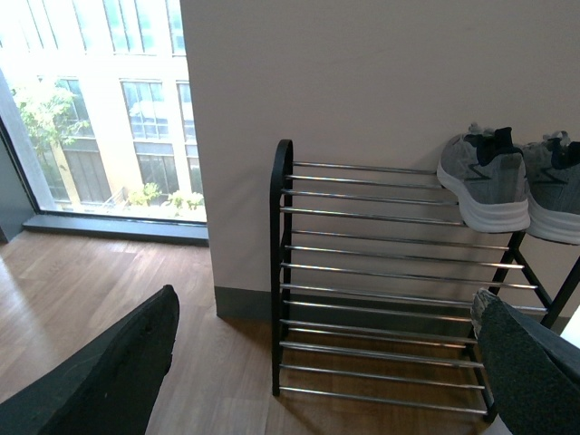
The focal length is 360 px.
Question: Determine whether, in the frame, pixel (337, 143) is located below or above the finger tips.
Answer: above

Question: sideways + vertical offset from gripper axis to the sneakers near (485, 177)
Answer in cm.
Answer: right 24.2 centimeters / down 11.1 centimeters

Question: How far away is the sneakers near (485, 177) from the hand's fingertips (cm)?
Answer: roughly 44.0 centimeters

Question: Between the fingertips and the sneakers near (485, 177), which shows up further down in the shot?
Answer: the fingertips

